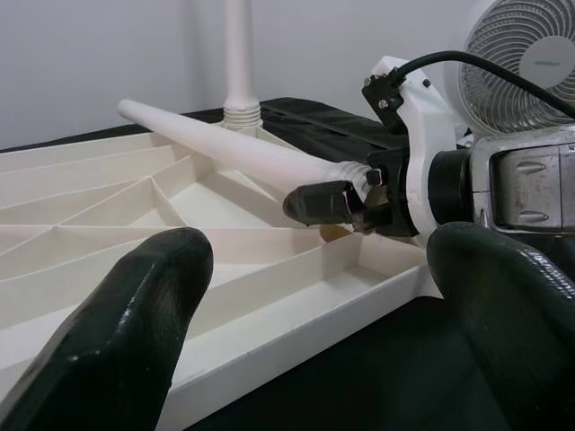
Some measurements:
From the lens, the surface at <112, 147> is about 38 centimetres away.
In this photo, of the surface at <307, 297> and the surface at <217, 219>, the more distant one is the surface at <217, 219>.
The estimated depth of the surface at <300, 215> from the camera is 27 centimetres.
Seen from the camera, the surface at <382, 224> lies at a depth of 24 centimetres.
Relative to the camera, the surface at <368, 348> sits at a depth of 21 centimetres.
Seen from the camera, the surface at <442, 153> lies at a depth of 21 centimetres.
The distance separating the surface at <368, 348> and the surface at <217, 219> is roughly 18 centimetres.
